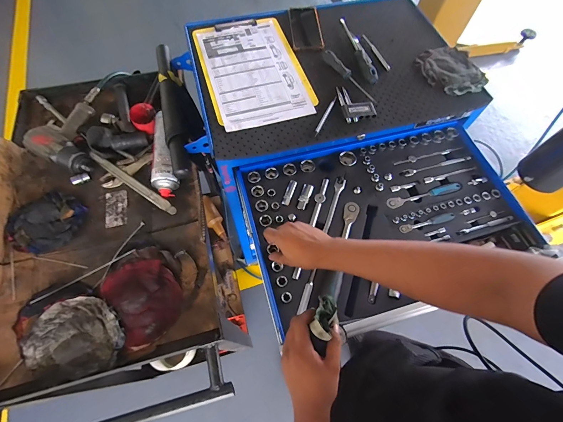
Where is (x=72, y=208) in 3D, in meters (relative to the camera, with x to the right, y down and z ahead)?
(-0.496, -0.006, 0.678)

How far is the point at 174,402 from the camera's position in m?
0.521

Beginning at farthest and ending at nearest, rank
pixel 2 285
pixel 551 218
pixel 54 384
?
pixel 551 218 > pixel 2 285 > pixel 54 384

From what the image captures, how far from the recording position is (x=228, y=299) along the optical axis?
4.312 ft

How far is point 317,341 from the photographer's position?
431 millimetres

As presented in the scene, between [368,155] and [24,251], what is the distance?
0.822m

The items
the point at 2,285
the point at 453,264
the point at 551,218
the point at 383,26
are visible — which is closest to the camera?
the point at 453,264

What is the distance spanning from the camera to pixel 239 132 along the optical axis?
0.627 metres

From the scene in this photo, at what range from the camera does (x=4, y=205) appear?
0.660 meters

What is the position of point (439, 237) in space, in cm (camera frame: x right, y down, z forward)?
(34.0, 5.6, 61.2)

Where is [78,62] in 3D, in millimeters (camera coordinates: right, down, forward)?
(-1585, -1161, 2233)

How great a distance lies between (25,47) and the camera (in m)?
2.026

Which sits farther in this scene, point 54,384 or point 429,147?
point 429,147

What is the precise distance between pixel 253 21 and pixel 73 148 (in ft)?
1.901

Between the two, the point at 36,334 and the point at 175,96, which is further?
the point at 175,96

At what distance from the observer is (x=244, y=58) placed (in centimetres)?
71.8

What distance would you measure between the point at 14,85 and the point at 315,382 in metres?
2.606

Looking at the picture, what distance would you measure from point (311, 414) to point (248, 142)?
0.493 meters

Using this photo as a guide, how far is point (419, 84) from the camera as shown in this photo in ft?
2.346

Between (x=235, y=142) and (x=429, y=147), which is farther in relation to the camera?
(x=429, y=147)

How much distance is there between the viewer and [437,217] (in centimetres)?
63.4

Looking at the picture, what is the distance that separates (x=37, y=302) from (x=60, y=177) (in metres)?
0.320

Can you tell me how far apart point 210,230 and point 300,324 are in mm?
1031
